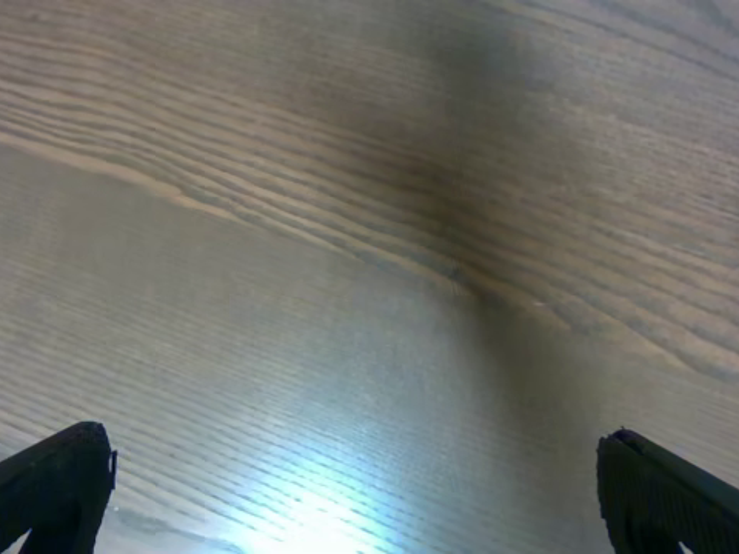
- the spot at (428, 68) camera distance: 0.336 meters
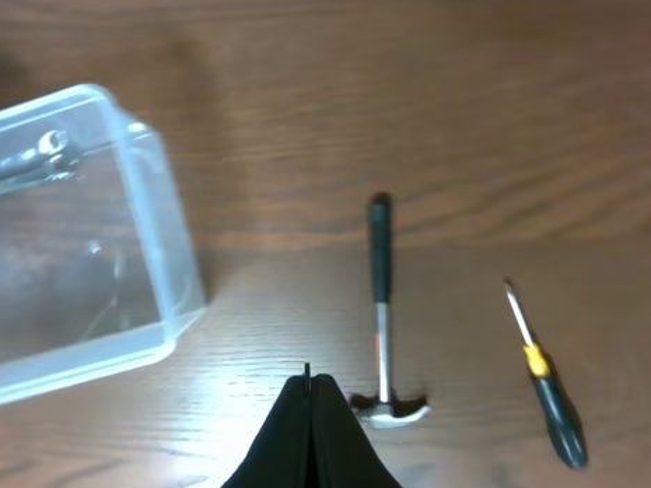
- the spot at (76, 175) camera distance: 0.389 meters
